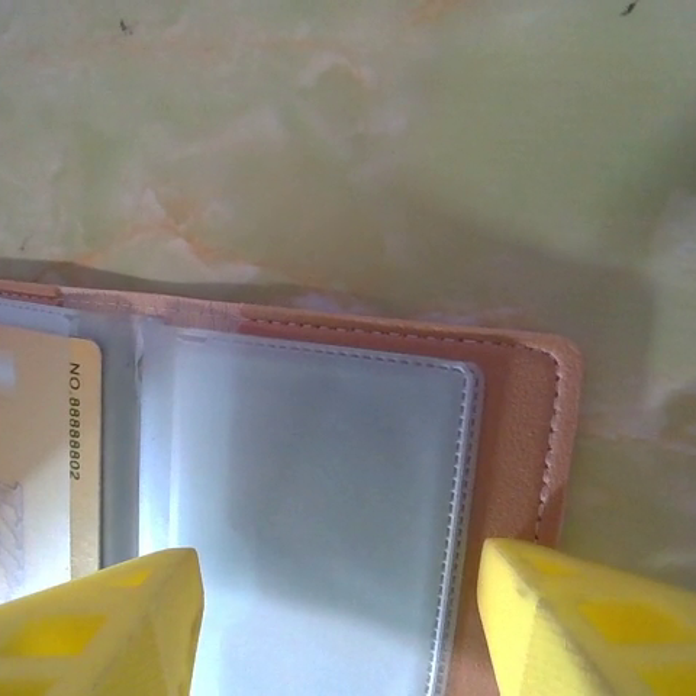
Prompt: Suppose the tan-orange rectangular credit card at (12, 398) stays put and the gripper edges right from the camera's view. Does the gap between them shrink?
(a) no (b) yes
Response: a

Prompt: If a vertical line through the gripper splits the frame and I delete the piece holding the tan-orange rectangular credit card at (12, 398), is it the right or left piece that gets deleted?
(a) left (b) right
Response: a

